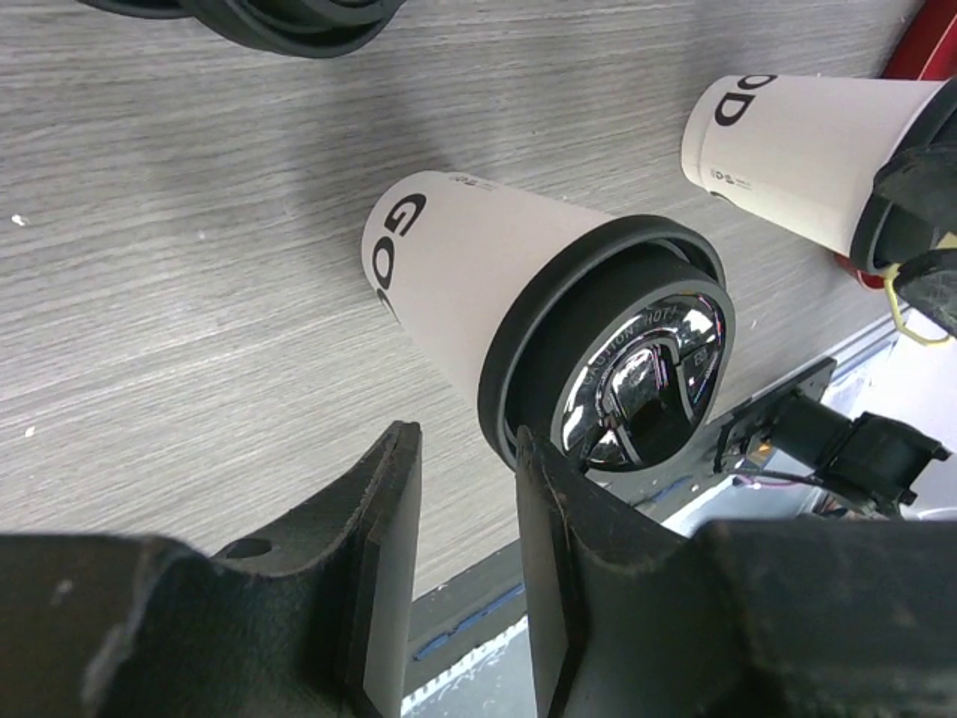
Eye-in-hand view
does the tool need to go right to center on the black lid at 891,235
Write 1 for yes and 0 for no.
Answer:
1
depth of the black lid at 891,235
Measure in inches. Round it.
Answer:
10
